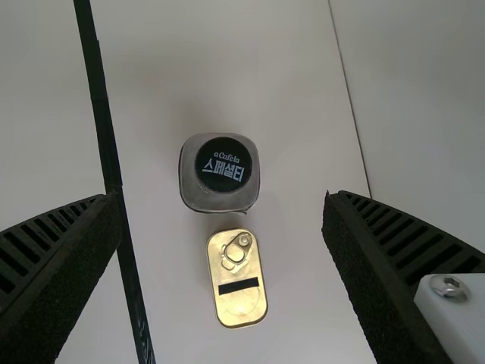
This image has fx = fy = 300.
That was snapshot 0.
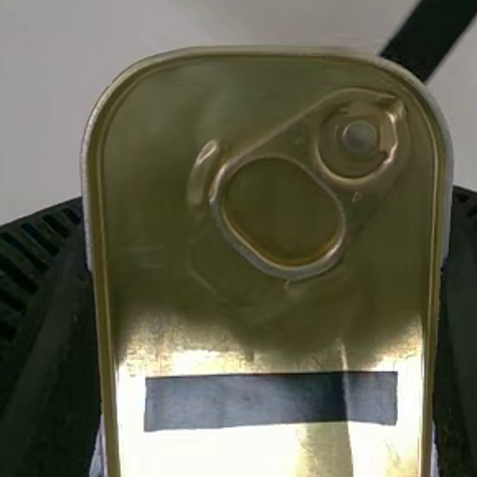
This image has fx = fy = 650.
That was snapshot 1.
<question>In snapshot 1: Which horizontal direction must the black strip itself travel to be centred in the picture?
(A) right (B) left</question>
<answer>B</answer>
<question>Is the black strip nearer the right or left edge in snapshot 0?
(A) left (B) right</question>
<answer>A</answer>
